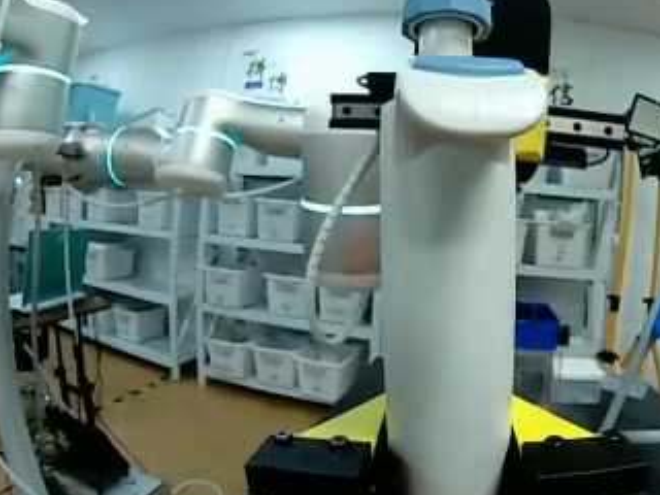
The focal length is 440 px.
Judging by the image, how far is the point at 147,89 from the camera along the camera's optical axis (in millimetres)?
3526

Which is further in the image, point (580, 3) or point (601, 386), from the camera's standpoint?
point (580, 3)

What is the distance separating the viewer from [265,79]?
3.098 m

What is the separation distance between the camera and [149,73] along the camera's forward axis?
11.571ft

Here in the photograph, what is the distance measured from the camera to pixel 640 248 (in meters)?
2.187

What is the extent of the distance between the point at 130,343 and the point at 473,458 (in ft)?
11.084

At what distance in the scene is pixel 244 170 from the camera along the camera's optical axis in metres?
2.584

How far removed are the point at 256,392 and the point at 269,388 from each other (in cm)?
20.2

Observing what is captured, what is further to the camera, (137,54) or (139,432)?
(137,54)

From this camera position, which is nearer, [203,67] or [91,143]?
[91,143]

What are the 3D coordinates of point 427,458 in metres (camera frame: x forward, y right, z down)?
(0.087, 0.019, 0.047)

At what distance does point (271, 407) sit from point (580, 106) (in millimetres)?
2681

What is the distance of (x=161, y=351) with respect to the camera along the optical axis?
2915mm

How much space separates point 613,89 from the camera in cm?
224.7

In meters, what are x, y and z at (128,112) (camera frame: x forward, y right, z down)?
(3.605, -1.932, -1.187)

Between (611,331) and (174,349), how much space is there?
2.624 metres

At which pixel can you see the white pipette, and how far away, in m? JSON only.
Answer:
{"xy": [450, 318], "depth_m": 0.084}

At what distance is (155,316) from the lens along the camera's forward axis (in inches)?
123.98
